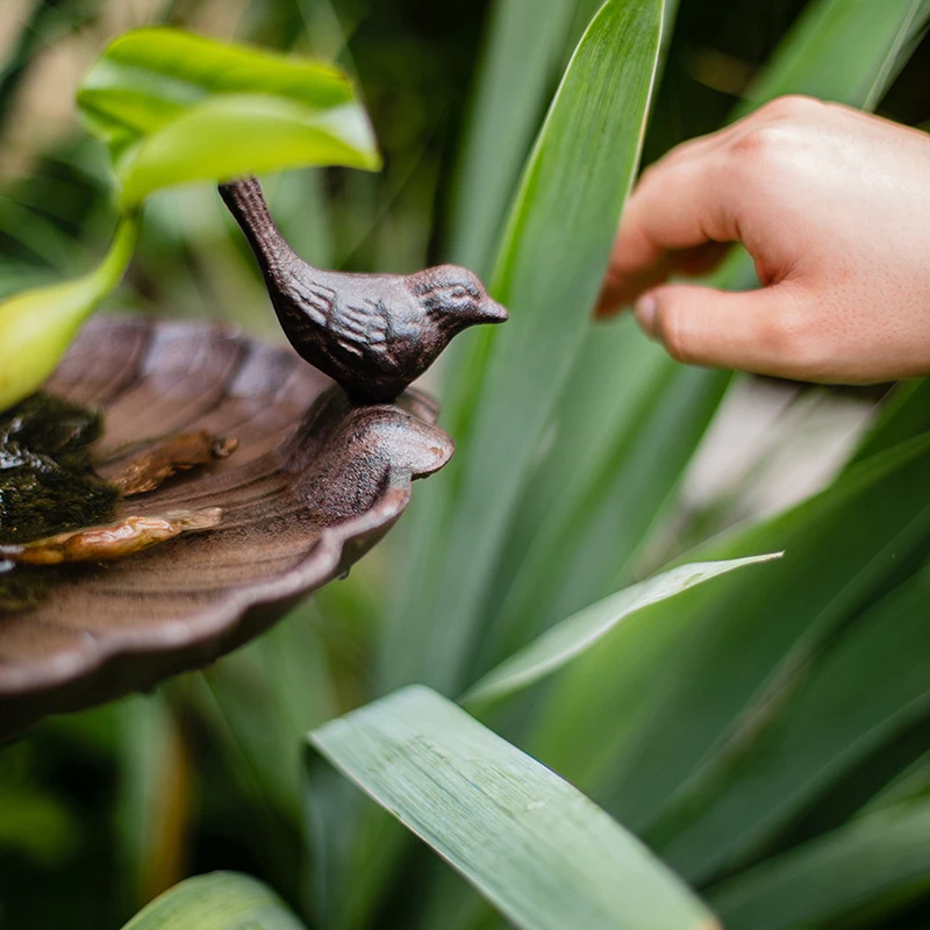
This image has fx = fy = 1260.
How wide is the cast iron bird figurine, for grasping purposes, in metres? 0.028
